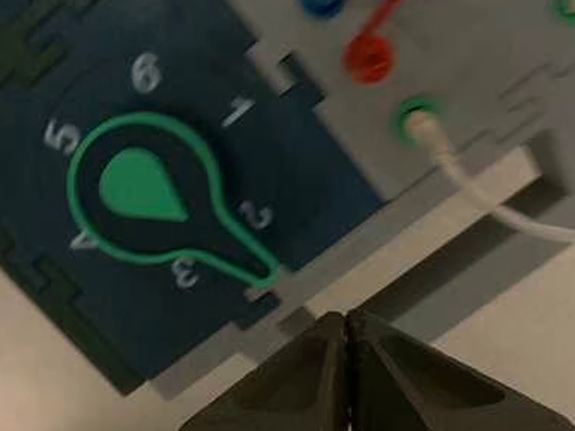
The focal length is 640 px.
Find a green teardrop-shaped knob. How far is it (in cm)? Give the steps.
Pixel: (141, 185)
Edge pixels: (118, 154), (151, 218)
Size in the image = sqrt((151 - 118)^2 + (218 - 154)^2) = 72 px
True size: about 1.9 cm
Depth = focal length * true size / size in the image = 640 * 1.9 / 72 = 16.9 cm
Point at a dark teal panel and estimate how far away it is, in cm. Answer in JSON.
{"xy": [272, 149], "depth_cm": 19.2}
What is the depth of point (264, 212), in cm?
19.7
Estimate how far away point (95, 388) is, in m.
0.307
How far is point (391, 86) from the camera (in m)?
0.187
